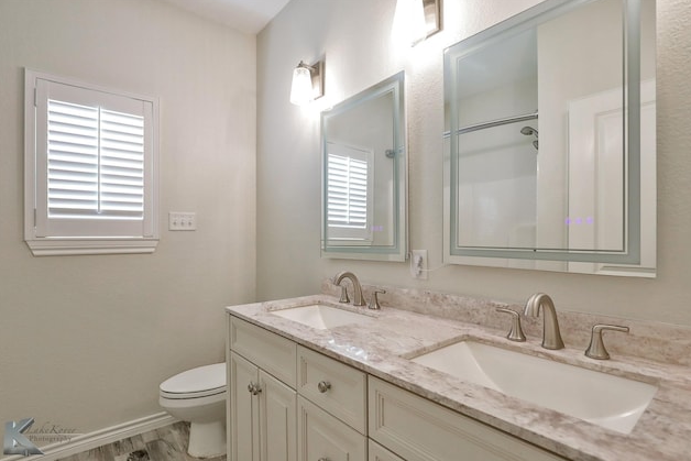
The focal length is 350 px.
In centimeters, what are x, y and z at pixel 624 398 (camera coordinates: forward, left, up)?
(75, -60, -36)

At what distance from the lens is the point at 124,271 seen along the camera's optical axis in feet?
6.66

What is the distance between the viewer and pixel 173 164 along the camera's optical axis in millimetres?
2196

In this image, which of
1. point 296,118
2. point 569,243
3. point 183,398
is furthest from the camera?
point 296,118

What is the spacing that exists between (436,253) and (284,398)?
749mm

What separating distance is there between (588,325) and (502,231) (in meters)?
0.35

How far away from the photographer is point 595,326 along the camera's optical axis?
2.78 ft

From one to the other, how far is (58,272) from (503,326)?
214 centimetres

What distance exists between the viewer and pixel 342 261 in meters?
1.79

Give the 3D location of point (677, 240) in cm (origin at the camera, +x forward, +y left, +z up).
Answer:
(81, -76, -2)

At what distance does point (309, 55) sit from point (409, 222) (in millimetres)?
1236

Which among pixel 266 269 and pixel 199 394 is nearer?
pixel 199 394

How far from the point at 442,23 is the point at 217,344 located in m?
2.23

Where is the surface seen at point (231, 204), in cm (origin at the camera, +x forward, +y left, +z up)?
(245, 80, 19)

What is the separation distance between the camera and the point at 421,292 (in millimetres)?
1351

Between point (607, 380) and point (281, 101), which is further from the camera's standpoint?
point (281, 101)

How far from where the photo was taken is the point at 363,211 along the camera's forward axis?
167 centimetres

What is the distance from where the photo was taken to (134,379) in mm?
2061

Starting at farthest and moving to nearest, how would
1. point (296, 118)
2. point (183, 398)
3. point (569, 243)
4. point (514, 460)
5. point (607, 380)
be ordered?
point (296, 118) → point (183, 398) → point (569, 243) → point (607, 380) → point (514, 460)

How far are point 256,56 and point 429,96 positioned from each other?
1.71 m

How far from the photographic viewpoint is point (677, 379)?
2.33 feet

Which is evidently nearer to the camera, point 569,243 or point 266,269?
point 569,243

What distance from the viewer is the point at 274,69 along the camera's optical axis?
235 centimetres
